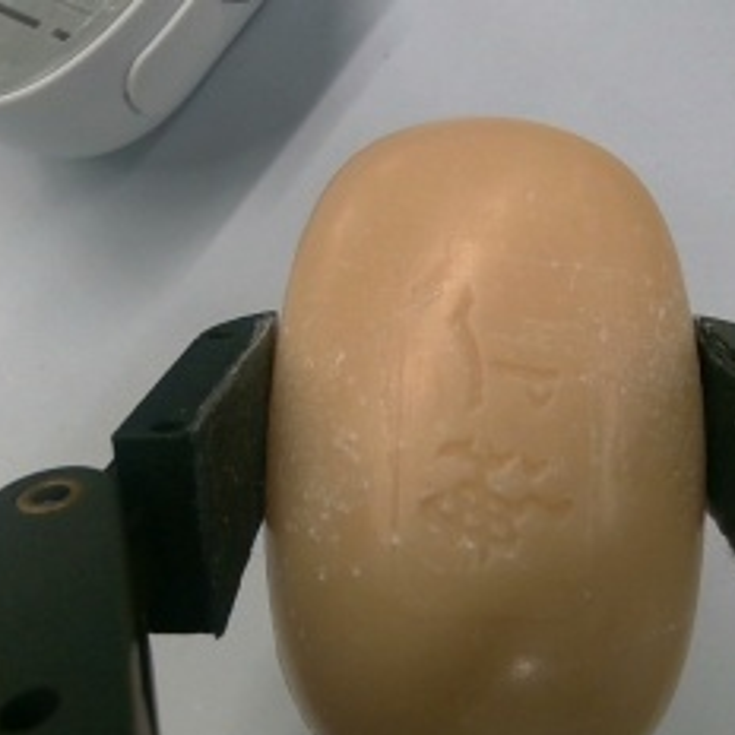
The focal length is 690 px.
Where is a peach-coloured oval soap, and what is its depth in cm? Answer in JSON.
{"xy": [486, 413], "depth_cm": 8.2}
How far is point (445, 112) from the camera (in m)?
0.190
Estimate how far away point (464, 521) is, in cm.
7.9
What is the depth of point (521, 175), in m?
0.093
